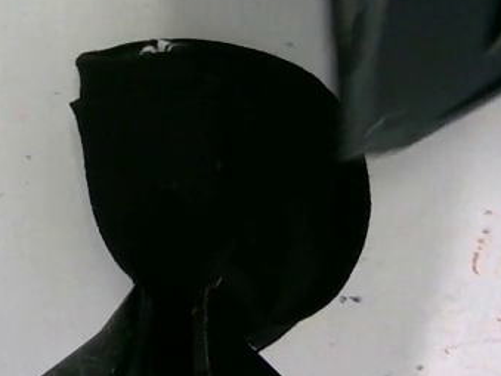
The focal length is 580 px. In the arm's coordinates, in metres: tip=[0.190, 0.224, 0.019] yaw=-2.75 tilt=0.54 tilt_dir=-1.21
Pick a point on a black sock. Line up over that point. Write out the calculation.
Black sock: pixel (215, 168)
Where the gripper would land: (175, 295)
Offset right in the image ≈ 0.010 m
Offset up in the image ≈ 0.035 m
Image right, in the arm's axes = (cos(yaw), sin(yaw)) = (cos(-2.75), sin(-2.75)) = (-0.924, -0.382)
Image up, in the arm's axes = (-sin(yaw), cos(yaw)) = (0.382, -0.924)
Move = offset right · image right + offset up · image up = 0.010 · (-0.924, -0.382) + 0.035 · (0.382, -0.924) = (0.004, -0.036) m
Target = tip + move = (0.190, 0.224) + (0.004, -0.036) = (0.194, 0.188) m
Length of the move = √(0.004² + (-0.036)²) = 0.036 m
Lined up already (within 0.02 m)? 0.036 ≥ 0.02, so no
